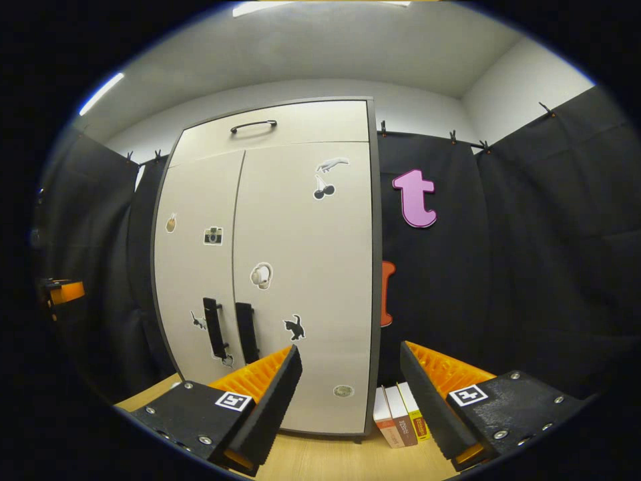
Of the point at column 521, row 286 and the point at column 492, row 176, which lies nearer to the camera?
the point at column 521, row 286
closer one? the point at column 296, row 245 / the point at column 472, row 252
The point at column 296, row 245 is in front.
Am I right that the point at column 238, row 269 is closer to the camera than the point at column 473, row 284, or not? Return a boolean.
True
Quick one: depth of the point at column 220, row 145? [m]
About 0.443 m.
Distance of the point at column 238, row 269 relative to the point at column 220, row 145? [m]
About 0.350 m, straight-line.
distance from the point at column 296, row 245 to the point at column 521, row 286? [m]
roughly 0.938 m
